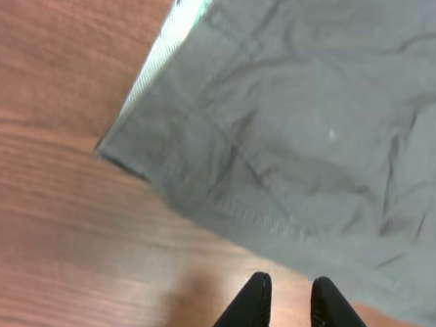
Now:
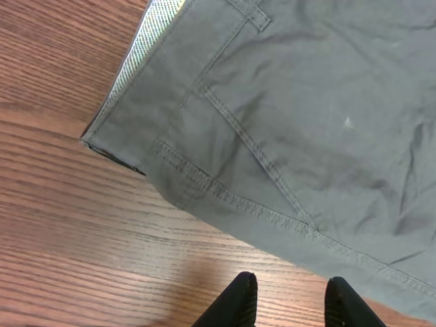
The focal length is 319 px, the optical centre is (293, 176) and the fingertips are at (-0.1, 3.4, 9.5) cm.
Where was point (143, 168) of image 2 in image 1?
[149, 175]
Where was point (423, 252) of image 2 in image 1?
[407, 254]
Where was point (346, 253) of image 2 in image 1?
[336, 255]
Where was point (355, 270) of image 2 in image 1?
[345, 273]
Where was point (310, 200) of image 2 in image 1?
[300, 205]
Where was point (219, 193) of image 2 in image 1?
[217, 200]
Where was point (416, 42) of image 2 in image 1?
[388, 64]
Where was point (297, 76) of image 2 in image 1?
[286, 94]
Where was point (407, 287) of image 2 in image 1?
[395, 290]
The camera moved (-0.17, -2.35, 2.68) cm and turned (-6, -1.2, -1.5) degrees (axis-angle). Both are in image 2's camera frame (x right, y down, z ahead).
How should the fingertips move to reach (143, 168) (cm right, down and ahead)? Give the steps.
Same point in image 1: (149, 175)
Lens distortion: small
Corrected for the turn = (149, 175) rotated by (6, 1.2, 1.5) degrees = (157, 138)
Disparity in y = 138 - 168 = -30 px
Pixels from centre = 138 - 176 = -38 px
Depth = (focal length × move down - pixels from centre × move ahead) / disparity = (319 × (-2.35) - (-38) × 2.68) / (-30) = (-749.65 - (-101.84)) / (-30) = -647.81 / (-30) = 21.6 cm
Right of the camera = (x - centre x) × depth / focal length = (143 - 293) × 21.6 / 319 = -10.2 cm
Down from the camera = (y - centre y) × depth / focal length = (168 - 176) × 21.6 / 319 = -0.5 cm
From the fingertips = (right, down, depth) - fingertips = (-10.2, -0.5, 21.6) - (-0.1, 3.4, 9.5) = (-10.1, -3.9, 12.1) cm
Would the fingertips close on that exact spot? no
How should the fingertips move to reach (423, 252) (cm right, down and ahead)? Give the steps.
Same point in image 1: (407, 254)
Lens distortion: small
Corrected for the turn = (407, 254) rotated by (6, 1.2, 1.5) degrees = (411, 223)
Disparity in y = 223 - 252 = -29 px
Pixels from centre = 223 - 176 = 47 px
Depth = (focal length × move down - pixels from centre × move ahead) / disparity = (319 × (-2.35) - 47 × 2.68) / (-29) = (-749.65 - 125.96) / (-29) = -875.61 / (-29) = 30.2 cm
Right of the camera = (x - centre x) × depth / focal length = (423 - 293) × 30.2 / 319 = 12.3 cm
Down from the camera = (y - centre y) × depth / focal length = (252 - 176) × 30.2 / 319 = 7.2 cm
From the fingertips = (right, down, depth) - fingertips = (12.3, 7.2, 30.2) - (-0.1, 3.4, 9.5) = (12.4, 3.8, 20.7) cm
Would the fingertips close on that exact spot? no
